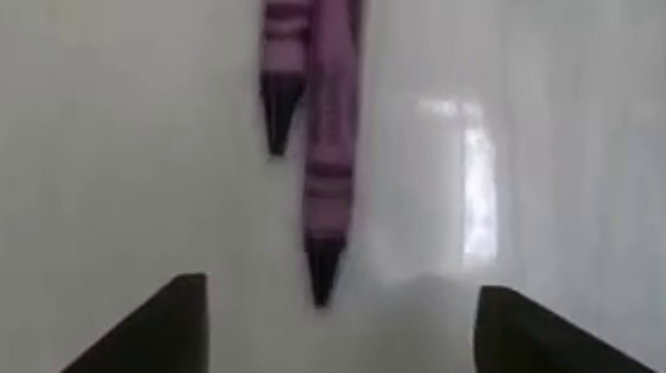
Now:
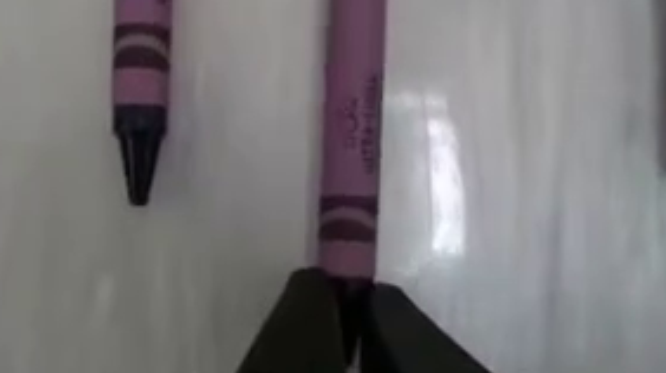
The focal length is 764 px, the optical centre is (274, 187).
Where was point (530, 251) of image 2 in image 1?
[581, 209]
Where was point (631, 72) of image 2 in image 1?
out of view
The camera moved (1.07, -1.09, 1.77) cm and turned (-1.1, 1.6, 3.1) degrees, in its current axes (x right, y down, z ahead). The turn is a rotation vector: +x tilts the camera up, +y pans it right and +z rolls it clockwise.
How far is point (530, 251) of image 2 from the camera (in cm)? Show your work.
In image 1: (581, 209)
Lens distortion: small
Corrected for the turn = (581, 209) rotated by (1.1, -1.6, -3.1) degrees = (557, 178)
Parallax in y = 178 - 251 = -73 px
Pixels from centre = 178 - 187 = -9 px
Depth = (focal length * move down - pixels from centre * move ahead) / parallax = (764 * (-1.09) - (-9) * 1.77) / (-73) = (-832.76 - (-15.93)) / (-73) = -816.83 / (-73) = 11.2 cm
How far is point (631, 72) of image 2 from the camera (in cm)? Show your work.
In image 1: out of view, so can't triangulate
Depth by eye: about 11.5 cm
